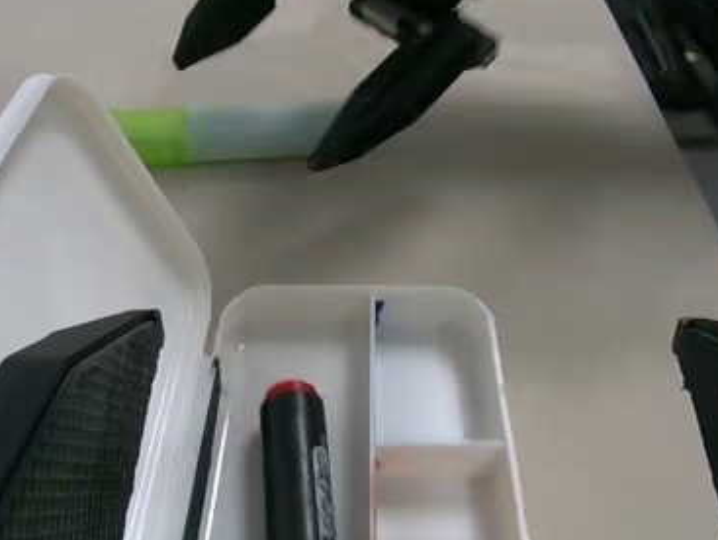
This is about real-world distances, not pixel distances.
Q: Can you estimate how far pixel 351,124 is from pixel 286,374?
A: About 8.6 cm.
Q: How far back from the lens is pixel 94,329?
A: About 9.1 cm.
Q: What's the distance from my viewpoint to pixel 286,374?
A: About 23.5 cm.
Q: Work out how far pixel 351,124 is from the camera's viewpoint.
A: About 25.7 cm.
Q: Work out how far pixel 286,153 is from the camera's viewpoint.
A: About 32.7 cm.
